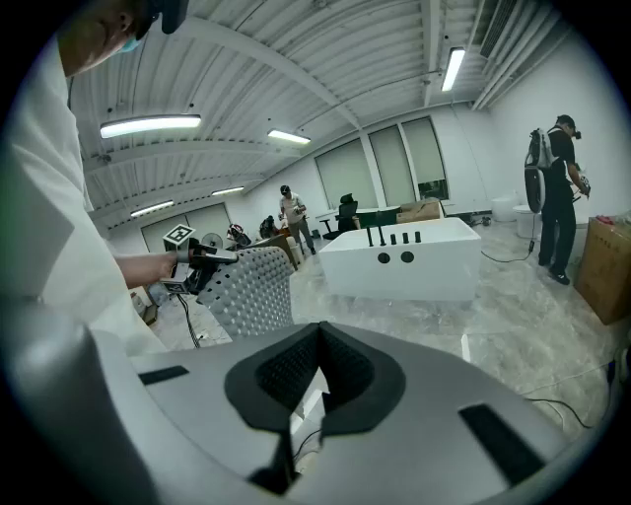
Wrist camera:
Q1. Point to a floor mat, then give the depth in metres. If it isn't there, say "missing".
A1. missing

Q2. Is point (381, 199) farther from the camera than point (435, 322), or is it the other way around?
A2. Point (381, 199)

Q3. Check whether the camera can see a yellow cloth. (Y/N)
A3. N

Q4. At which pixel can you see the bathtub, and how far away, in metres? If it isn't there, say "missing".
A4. (404, 257), 1.15 m

